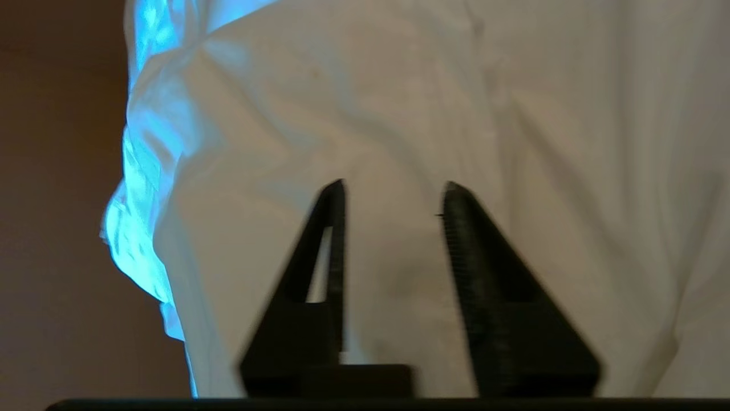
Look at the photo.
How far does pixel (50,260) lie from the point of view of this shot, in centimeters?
It's 137.6 centimeters away.
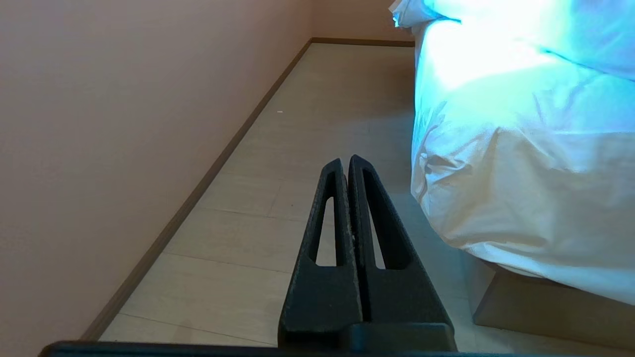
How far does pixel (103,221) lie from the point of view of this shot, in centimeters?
It's 74.8 centimeters away.
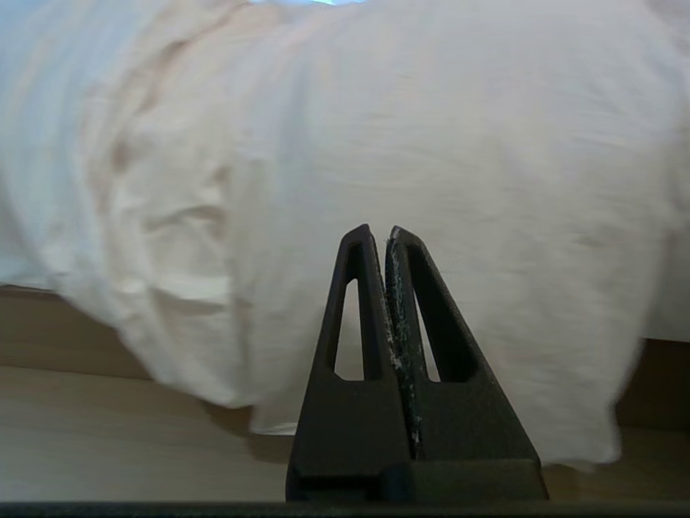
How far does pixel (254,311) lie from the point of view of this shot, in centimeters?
It's 48.9 centimeters away.
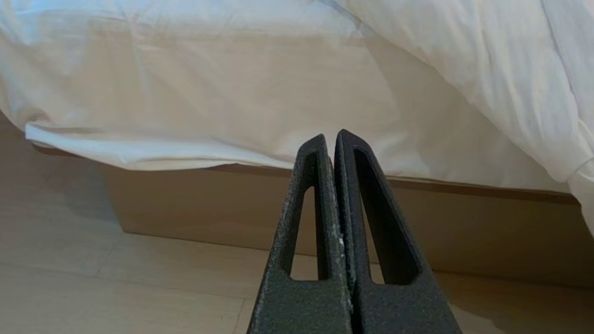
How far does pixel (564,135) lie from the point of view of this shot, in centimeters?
It's 42.7 centimeters away.
